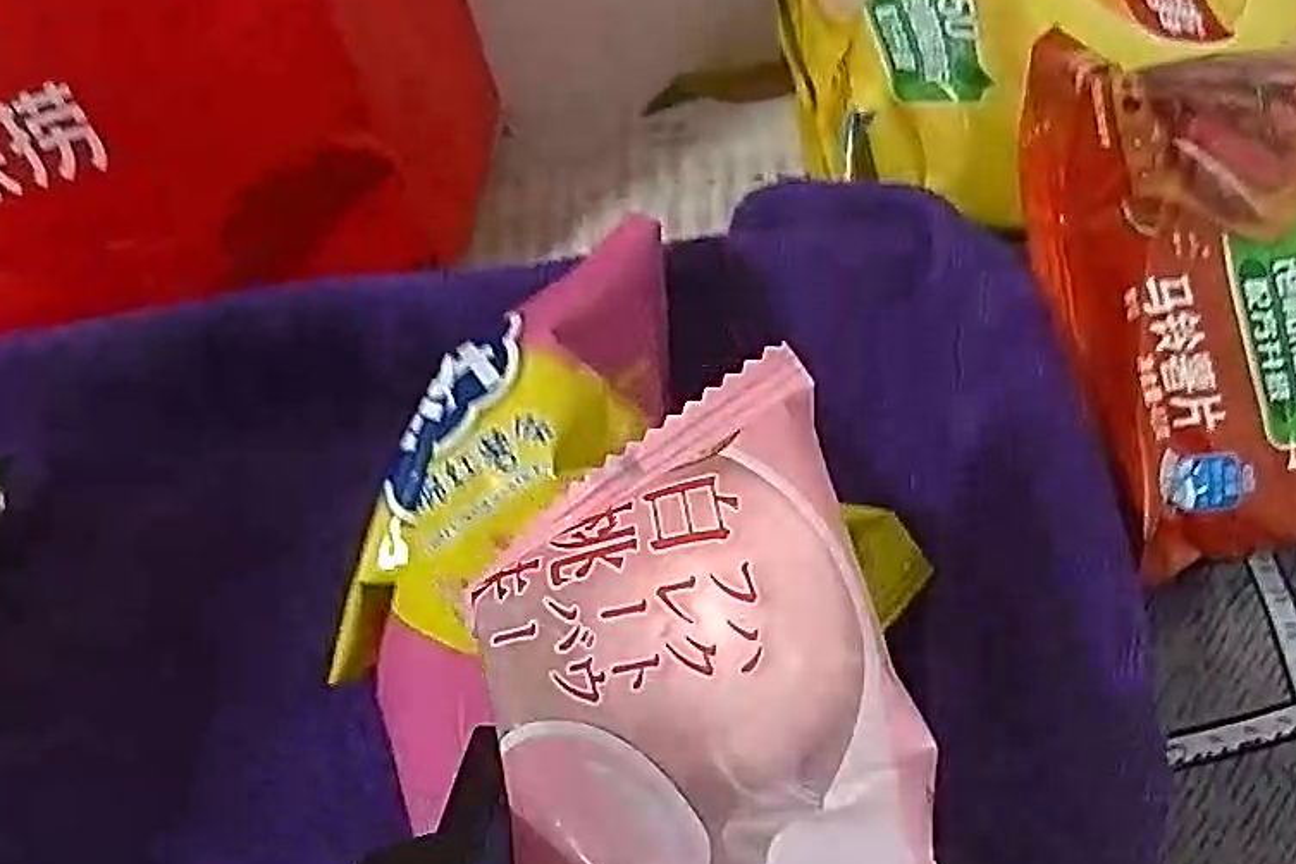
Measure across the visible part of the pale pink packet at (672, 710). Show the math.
Real size: about 3.8 cm
Edges: (504, 768), (882, 639)
Apparent size = sqrt((882 - 504)^2 + (768 - 639)^2) = 399 px
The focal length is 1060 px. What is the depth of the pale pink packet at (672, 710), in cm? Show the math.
Depth = focal length * real size / apparent size = 1060 * 3.8 / 399 = 10.1 cm
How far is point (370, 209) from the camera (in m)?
0.251
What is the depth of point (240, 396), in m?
0.247
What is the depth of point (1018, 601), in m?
0.160
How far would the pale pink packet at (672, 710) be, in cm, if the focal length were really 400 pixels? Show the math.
Depth = focal length * real size / apparent size = 400 * 3.8 / 399 = 3.8 cm
